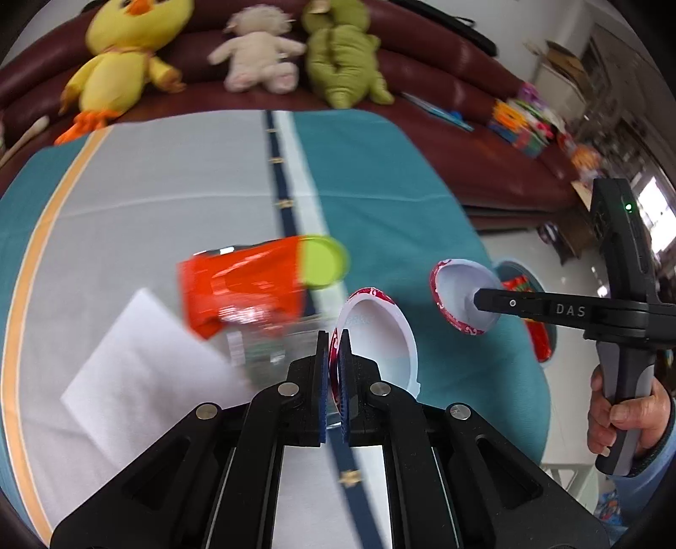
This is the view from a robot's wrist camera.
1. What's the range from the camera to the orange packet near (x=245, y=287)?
About 0.172 metres.
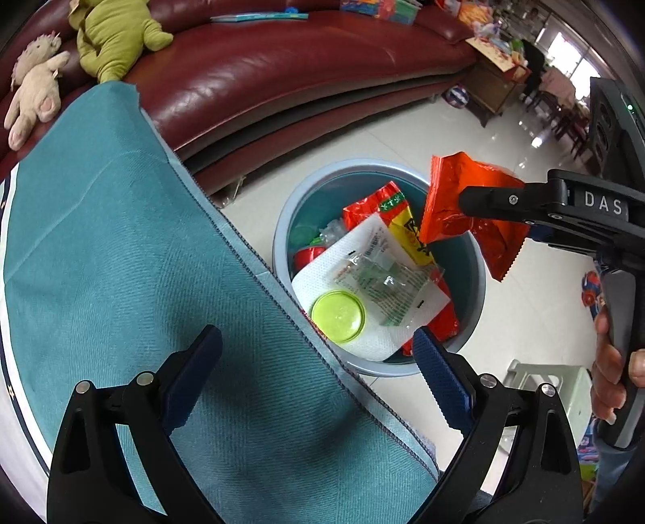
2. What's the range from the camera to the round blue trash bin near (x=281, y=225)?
About 0.218 metres.
